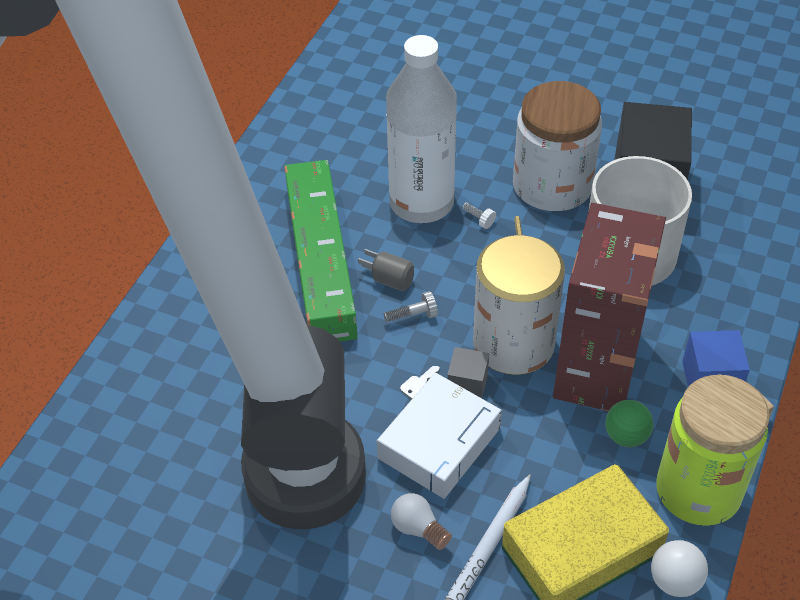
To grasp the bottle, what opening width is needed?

0.063 meters.

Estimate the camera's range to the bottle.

1.119 meters.

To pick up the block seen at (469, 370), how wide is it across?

0.034 meters.

